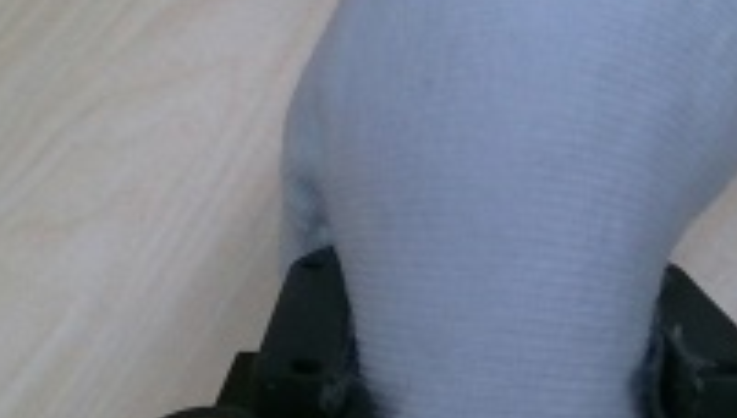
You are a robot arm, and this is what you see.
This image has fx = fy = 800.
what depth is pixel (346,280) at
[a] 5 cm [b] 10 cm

[b] 10 cm

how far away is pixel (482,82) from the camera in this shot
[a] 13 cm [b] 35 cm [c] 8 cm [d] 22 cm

[c] 8 cm

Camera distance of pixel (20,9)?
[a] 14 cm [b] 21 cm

[b] 21 cm

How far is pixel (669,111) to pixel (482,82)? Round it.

2 cm.

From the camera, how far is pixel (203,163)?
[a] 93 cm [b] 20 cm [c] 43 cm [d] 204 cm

[b] 20 cm

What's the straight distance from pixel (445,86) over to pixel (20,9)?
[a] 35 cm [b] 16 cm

[b] 16 cm

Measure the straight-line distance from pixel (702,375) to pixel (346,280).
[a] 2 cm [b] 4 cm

[b] 4 cm

